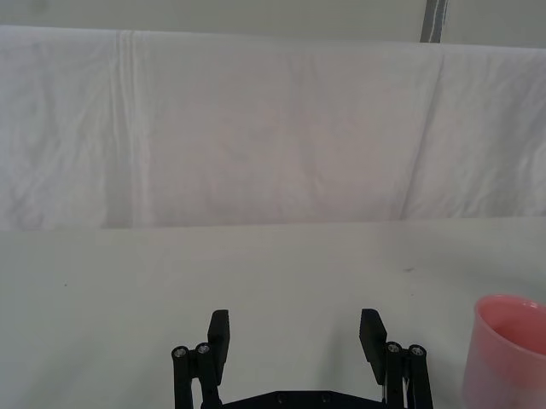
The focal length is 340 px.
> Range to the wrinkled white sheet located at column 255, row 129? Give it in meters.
I'd estimate 0.557 m.
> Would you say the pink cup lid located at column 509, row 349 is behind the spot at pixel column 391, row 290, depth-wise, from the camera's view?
nope
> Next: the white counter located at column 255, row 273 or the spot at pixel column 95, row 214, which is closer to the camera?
Going with the white counter located at column 255, row 273.
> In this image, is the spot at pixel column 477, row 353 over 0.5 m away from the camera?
nope
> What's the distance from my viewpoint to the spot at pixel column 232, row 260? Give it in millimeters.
Around 477 mm.
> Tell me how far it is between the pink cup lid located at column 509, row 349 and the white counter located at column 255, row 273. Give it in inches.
It comes to 11.4 in.
